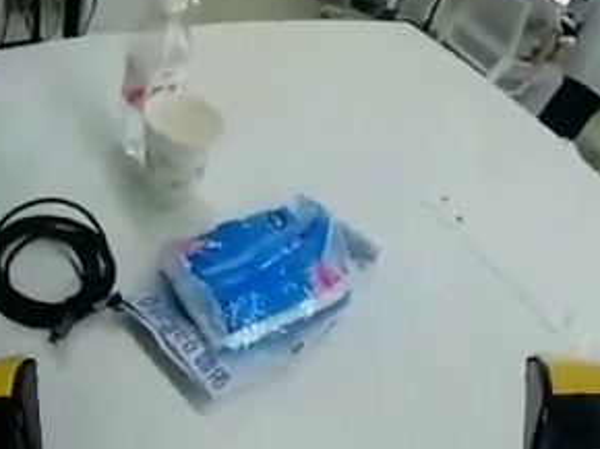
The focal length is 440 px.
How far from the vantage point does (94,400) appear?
257mm

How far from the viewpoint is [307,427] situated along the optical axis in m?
0.299

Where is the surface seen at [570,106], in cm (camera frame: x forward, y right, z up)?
(225.6, 167.6, 67.5)

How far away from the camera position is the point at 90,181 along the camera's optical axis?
380 millimetres

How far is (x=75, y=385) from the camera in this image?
0.258 meters

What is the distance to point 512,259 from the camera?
513 millimetres

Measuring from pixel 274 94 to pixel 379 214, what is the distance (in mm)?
233

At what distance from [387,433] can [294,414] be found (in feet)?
0.253

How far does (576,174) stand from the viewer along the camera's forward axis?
790 mm

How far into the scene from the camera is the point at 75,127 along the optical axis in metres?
0.418

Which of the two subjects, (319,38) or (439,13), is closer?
(319,38)

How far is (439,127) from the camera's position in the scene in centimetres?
68.8

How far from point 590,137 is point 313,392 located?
11.703 ft

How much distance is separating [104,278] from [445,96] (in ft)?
2.338

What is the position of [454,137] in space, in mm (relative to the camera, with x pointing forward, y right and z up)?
(684, 257, 139)

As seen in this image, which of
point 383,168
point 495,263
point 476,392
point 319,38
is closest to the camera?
point 476,392

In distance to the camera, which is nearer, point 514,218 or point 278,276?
point 278,276
